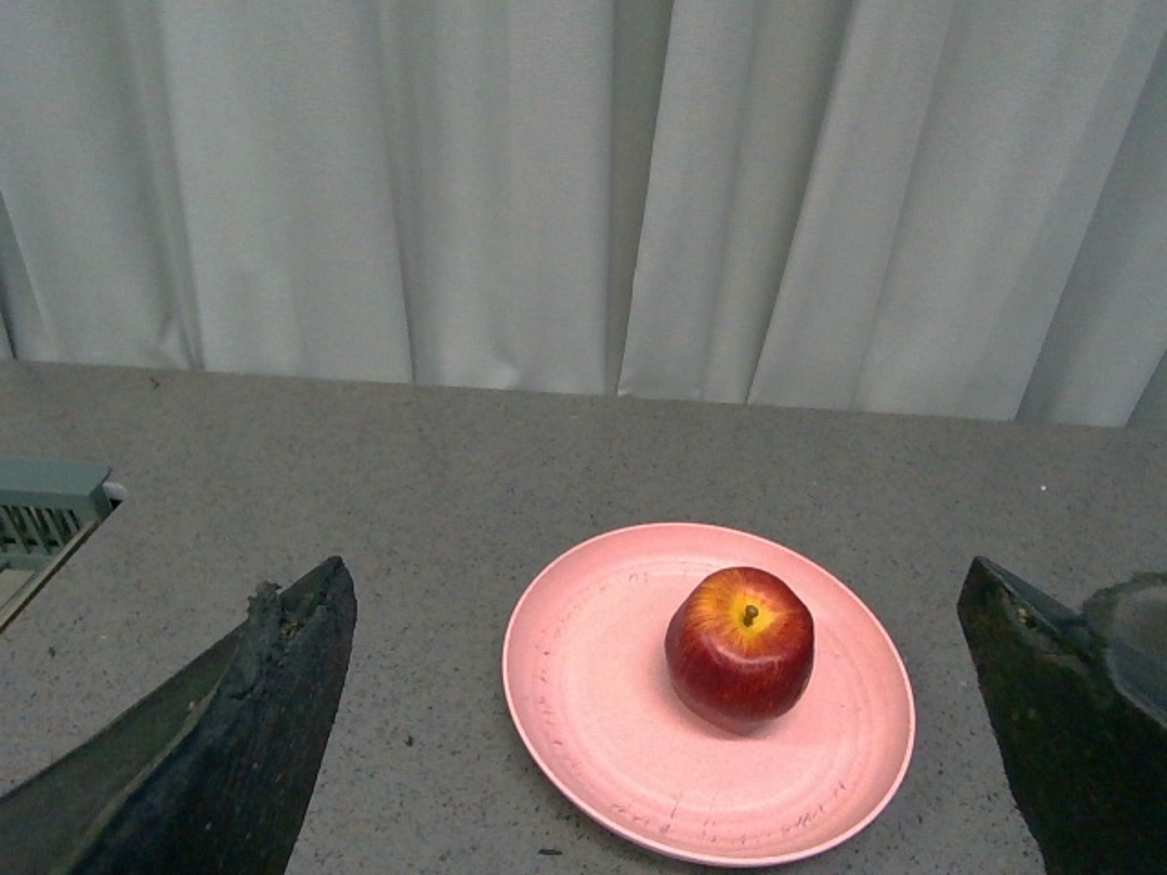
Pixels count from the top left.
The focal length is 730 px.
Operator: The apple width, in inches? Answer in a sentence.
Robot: For the apple, the width is 3.2 inches.
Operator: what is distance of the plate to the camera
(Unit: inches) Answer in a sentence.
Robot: Measured from the camera, the plate is 14.5 inches away.
